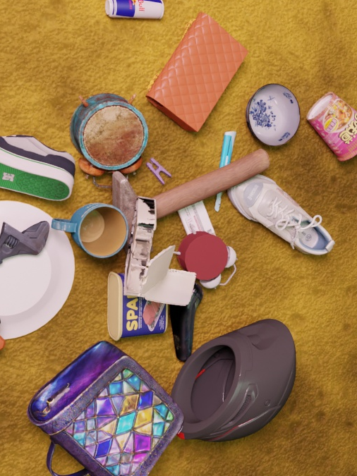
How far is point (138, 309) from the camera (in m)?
1.103
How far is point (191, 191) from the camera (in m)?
1.109
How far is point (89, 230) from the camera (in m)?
1.009
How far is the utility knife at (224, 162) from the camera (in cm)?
120.0
